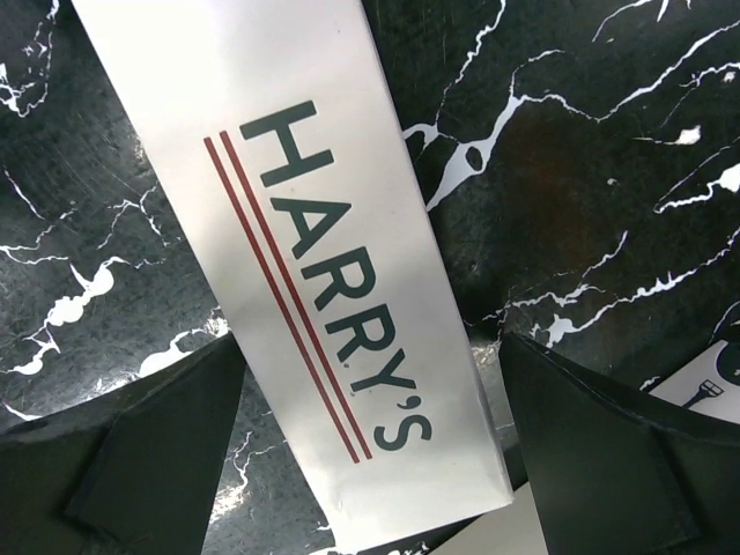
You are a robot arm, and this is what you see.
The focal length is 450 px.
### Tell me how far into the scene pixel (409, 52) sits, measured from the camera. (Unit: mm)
It's 125 millimetres away.

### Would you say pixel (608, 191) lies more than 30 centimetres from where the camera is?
no

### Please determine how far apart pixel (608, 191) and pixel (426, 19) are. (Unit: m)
About 0.076 metres, straight-line.

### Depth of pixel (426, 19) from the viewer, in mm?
It's about 122 millimetres away.

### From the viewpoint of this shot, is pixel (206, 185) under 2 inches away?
no

